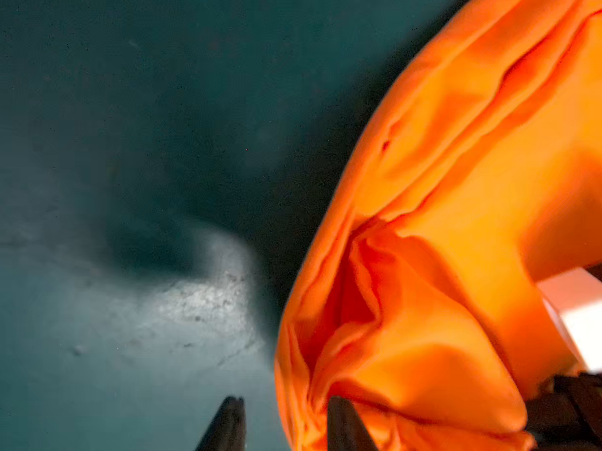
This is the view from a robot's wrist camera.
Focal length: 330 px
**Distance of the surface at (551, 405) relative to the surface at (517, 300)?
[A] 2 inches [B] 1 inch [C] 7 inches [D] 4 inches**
[A]

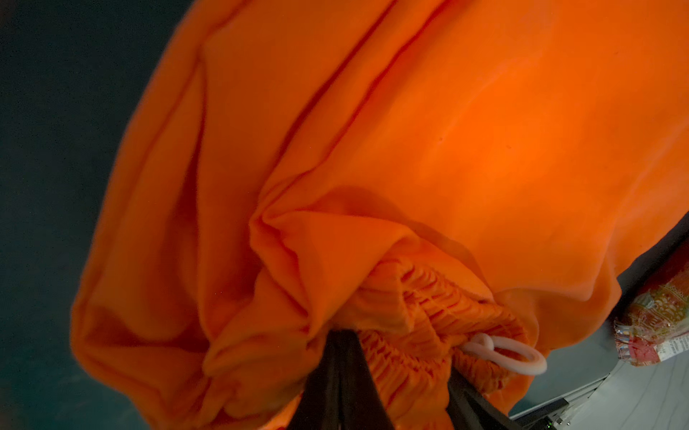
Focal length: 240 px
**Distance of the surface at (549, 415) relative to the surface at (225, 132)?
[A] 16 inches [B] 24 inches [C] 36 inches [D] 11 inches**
[B]

